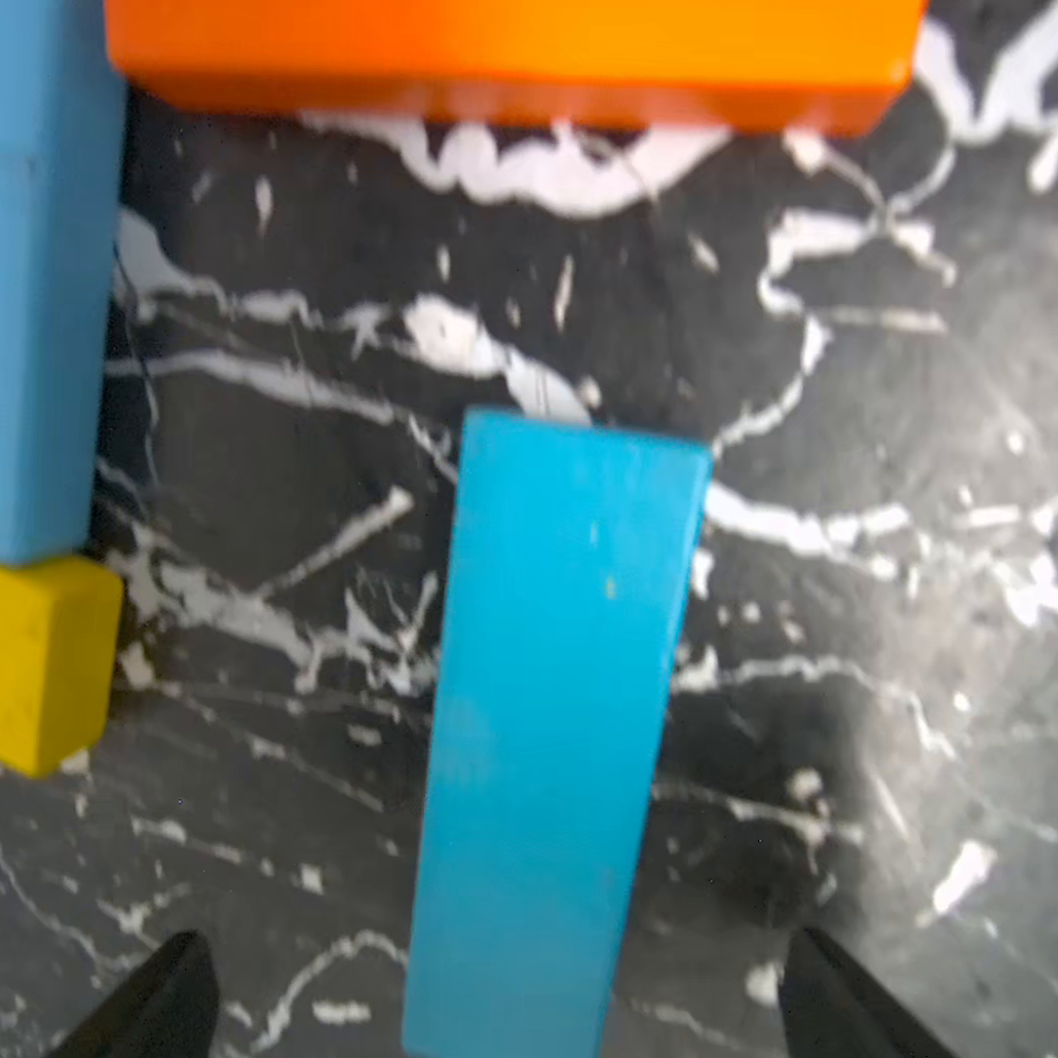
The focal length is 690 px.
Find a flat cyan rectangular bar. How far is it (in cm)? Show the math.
Pixel: (553, 743)
Endpoints: (430, 742), (654, 776)
Apparent size = √((654 - 430)² + (776 - 742)²) = 227 px
Actual size ≈ 2.9 cm
Depth = focal length · actual size / apparent size = 690 · 2.9 / 227 = 8.8 cm
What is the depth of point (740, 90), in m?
0.068
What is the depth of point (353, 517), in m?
0.101
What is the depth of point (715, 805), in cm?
10.0
